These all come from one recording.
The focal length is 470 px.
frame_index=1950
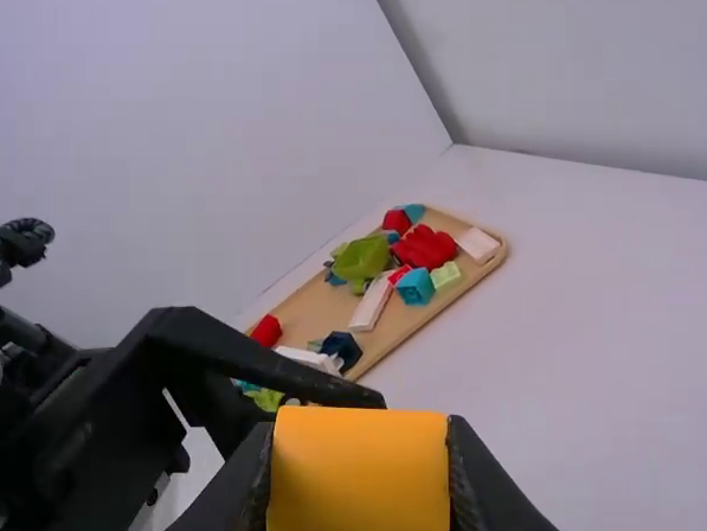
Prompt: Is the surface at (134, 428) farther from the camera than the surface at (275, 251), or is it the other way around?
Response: The surface at (275, 251).

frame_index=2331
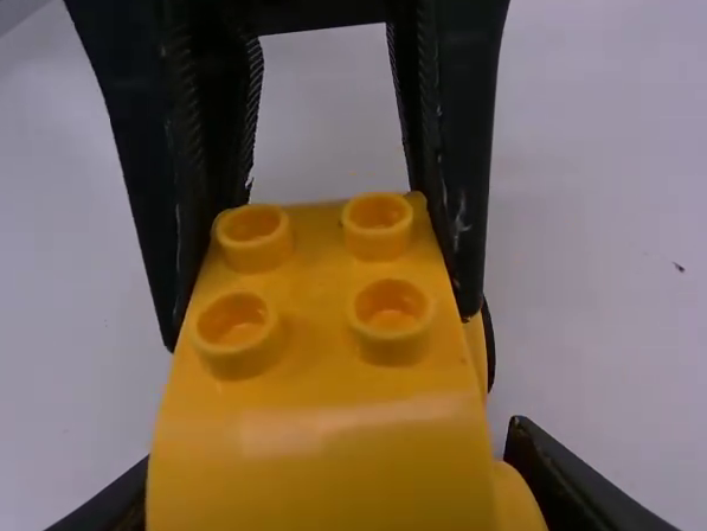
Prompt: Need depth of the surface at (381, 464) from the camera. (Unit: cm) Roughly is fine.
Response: 5 centimeters.

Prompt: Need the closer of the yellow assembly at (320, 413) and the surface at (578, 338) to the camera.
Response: The yellow assembly at (320, 413).

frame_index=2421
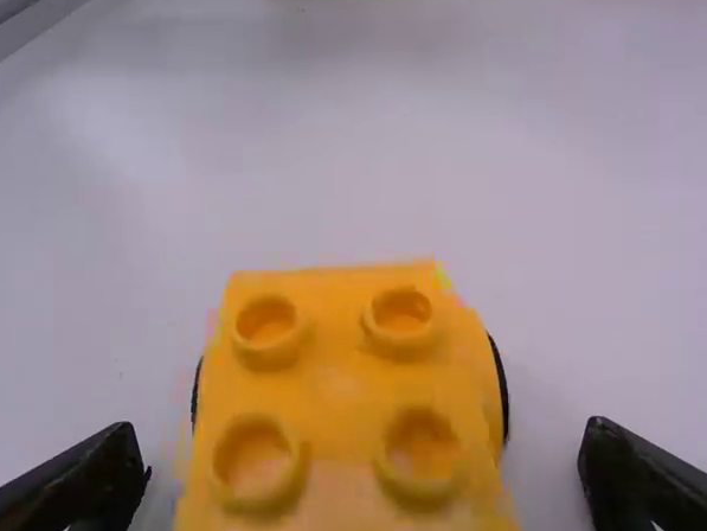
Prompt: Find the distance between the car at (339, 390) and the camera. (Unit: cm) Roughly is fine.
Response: 7 centimeters.

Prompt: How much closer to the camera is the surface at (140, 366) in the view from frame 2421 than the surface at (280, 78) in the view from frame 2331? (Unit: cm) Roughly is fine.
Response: 11 centimeters.

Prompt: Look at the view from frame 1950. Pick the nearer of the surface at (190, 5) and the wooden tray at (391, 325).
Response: The wooden tray at (391, 325).

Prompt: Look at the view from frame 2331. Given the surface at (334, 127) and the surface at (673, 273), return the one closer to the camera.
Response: The surface at (673, 273).

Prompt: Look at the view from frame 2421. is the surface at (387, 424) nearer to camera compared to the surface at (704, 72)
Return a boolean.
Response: True

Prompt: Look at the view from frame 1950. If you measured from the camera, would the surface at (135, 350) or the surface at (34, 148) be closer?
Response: The surface at (135, 350).

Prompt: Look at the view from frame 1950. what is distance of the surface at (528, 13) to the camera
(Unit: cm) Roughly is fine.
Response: 54 centimeters.

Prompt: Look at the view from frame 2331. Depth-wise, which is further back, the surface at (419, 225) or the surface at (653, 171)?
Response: The surface at (653, 171).

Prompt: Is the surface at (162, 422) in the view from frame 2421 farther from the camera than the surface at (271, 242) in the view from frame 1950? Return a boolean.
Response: False

